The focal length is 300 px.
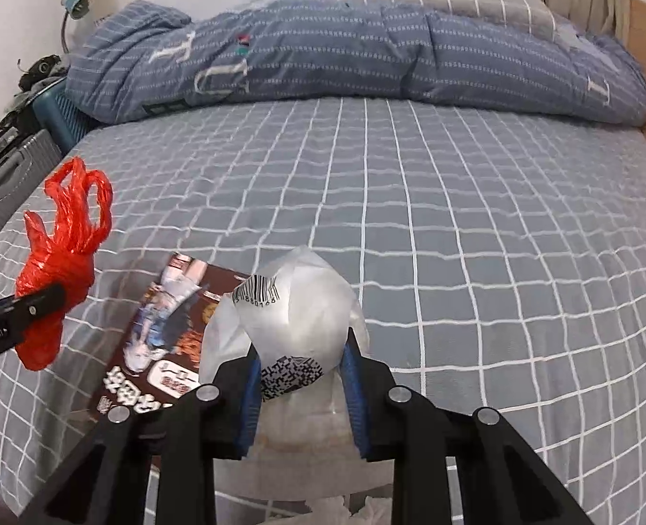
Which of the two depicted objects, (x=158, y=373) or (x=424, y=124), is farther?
(x=424, y=124)

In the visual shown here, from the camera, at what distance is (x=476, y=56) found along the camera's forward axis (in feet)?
1.439

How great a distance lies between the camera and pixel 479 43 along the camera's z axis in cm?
42.4

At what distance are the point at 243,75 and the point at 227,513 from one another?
0.715 metres

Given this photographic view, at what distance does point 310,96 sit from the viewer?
577 mm

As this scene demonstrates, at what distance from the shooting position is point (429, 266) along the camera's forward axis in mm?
257

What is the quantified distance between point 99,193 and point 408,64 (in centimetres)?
57.4

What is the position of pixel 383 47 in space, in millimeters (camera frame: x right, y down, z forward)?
(125, -418, 461)

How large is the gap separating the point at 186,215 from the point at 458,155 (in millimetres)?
399

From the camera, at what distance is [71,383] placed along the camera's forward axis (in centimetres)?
18.5

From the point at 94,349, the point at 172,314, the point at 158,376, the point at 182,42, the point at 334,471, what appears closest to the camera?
the point at 334,471

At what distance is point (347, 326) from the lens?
113 mm

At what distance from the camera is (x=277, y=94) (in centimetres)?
57.7

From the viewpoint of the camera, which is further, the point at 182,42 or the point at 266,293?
the point at 182,42

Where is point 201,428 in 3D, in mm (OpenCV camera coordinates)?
(-29, 40, 60)

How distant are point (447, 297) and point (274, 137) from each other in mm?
386

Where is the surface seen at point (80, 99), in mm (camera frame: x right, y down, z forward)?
(-749, -518, 585)

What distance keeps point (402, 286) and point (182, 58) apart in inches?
27.86

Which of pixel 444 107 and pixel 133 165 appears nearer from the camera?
pixel 133 165

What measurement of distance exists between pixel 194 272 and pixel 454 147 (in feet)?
1.379

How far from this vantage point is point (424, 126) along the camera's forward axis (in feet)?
1.562

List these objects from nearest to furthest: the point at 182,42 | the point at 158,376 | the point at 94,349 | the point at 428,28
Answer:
the point at 158,376, the point at 94,349, the point at 428,28, the point at 182,42

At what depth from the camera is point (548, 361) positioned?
0.595 ft
